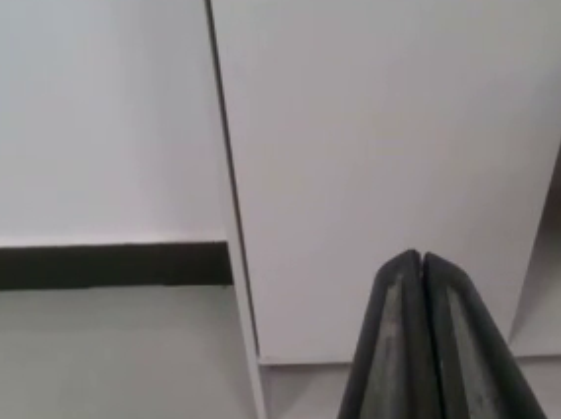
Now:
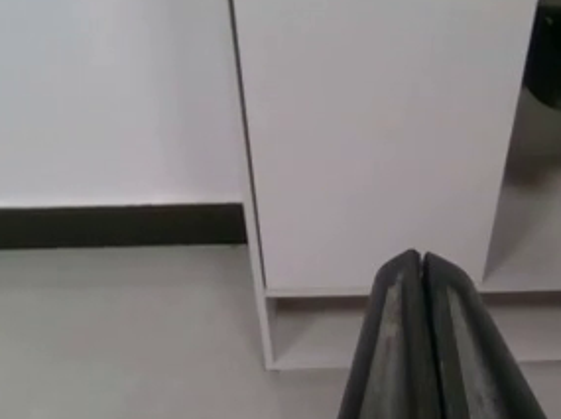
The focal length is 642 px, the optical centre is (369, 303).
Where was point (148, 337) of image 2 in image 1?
[127, 396]
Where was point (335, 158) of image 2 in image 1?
[337, 211]
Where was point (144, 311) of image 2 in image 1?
[124, 365]
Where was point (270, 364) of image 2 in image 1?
out of view
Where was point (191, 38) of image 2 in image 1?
[174, 63]
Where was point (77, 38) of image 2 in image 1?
[43, 63]
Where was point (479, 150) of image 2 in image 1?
[505, 203]
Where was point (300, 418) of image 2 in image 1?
out of view
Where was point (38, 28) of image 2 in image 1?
out of view
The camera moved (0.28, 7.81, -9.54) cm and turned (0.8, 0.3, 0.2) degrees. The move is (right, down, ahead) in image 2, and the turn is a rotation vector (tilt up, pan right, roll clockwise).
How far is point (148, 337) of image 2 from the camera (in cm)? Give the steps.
Match in image 1: (127, 396)
Lens distortion: small
Without the rotation = (127, 396) rotated by (-0.8, -0.3, -0.2) degrees = (123, 406)
Parallax in y = 406 - 337 = 69 px
Pixels from centre = 406 - 303 = 103 px
Depth = (focal length * move down - pixels from centre * move ahead) / parallax = (642 * 7.81 - 103 * (-9.54)) / 69 = (5014.02 - (-982.62)) / 69 = 5996.64 / 69 = 86.9 cm
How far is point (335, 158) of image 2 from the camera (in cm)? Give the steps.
Match in image 1: (337, 211)
Lens distortion: small
Without the rotation = (337, 211) rotated by (-0.8, -0.3, -0.2) degrees = (333, 220)
Parallax in y = 220 - 158 = 62 px
Pixels from centre = 220 - 303 = -83 px
Depth = (focal length * move down - pixels from centre * move ahead) / parallax = (642 * 7.81 - (-83) * (-9.54)) / 62 = (5014.02 - 791.82) / 62 = 4222.2 / 62 = 68.1 cm
